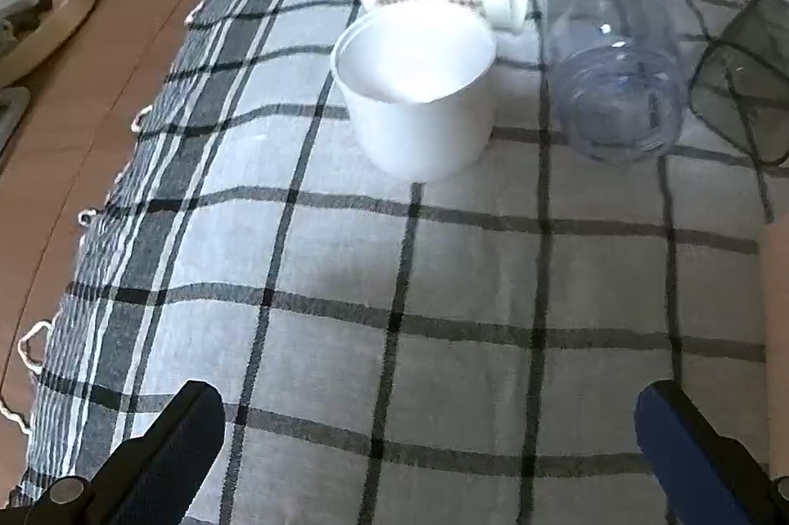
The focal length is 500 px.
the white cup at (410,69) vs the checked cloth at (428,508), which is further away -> The white cup.
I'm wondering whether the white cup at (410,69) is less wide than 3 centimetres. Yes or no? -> No.
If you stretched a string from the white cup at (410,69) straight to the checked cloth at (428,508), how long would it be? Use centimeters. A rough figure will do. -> Approx. 18 centimetres.
